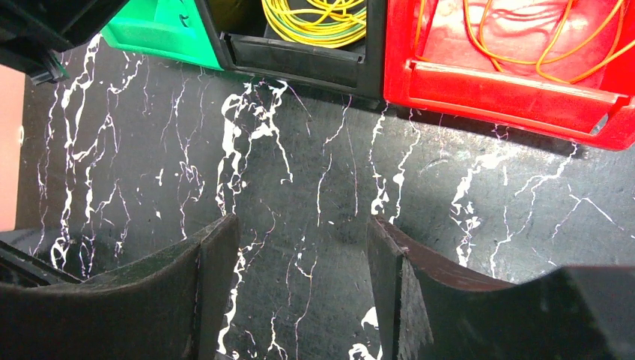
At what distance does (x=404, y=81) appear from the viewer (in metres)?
0.17

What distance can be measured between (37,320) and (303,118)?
212 millimetres

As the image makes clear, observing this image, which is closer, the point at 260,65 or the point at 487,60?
the point at 487,60

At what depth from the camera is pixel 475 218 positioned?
0.20 metres

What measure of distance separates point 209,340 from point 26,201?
15.99 inches

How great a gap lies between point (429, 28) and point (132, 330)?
0.702 ft

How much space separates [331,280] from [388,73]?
0.15m

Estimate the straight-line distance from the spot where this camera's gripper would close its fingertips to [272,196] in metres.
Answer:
0.11

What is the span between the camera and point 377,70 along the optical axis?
6.97 inches

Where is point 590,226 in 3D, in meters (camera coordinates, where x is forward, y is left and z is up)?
(0.180, -0.153, -0.024)

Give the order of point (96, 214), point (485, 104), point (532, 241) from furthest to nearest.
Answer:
point (96, 214)
point (532, 241)
point (485, 104)

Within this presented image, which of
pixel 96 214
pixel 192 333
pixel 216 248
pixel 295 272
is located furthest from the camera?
pixel 96 214

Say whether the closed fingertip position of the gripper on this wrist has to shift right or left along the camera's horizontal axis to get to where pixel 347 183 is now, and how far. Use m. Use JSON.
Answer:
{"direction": "right", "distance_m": 0.028}

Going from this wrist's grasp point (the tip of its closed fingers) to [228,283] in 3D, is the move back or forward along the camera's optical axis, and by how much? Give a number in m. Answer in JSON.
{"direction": "back", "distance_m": 0.021}

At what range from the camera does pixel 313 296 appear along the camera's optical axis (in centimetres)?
24.2

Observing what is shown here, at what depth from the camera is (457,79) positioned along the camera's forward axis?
16.3cm

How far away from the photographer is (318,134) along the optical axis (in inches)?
9.43

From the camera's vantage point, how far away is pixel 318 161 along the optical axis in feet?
0.79

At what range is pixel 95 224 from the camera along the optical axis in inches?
13.01

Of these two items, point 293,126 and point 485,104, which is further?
point 293,126

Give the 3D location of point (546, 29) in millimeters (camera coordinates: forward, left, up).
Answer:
(183, -130, 88)

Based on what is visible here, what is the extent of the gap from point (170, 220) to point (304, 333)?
6.08 inches

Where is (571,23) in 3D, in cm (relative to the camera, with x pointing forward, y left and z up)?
(17.9, -14.2, 8.9)

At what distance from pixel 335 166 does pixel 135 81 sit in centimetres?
21.8

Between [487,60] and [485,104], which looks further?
[487,60]

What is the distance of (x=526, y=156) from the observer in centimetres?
19.1

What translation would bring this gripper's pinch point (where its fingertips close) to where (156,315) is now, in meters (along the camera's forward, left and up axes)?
(-0.079, 0.028, -0.011)
